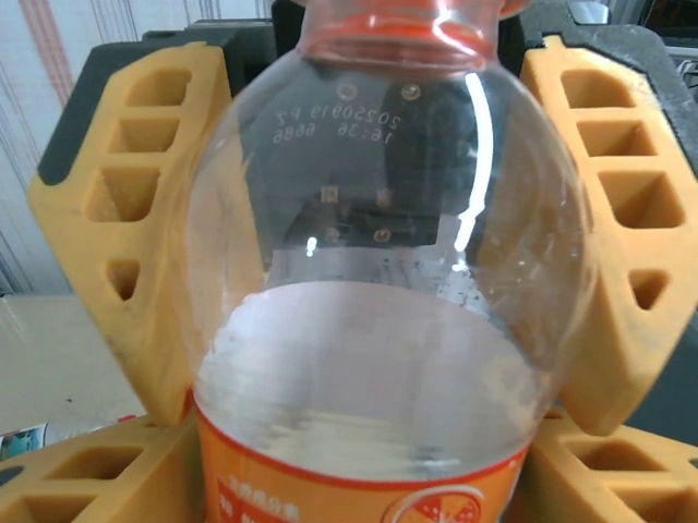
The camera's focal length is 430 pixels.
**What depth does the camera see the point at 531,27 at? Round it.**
The point at 531,27 sits about 8 cm away.

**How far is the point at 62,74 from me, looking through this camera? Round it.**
60 cm.

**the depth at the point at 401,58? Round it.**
Around 6 cm.

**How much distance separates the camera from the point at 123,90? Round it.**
I'd estimate 7 cm.

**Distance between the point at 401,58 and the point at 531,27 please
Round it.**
Best guess: 4 cm.

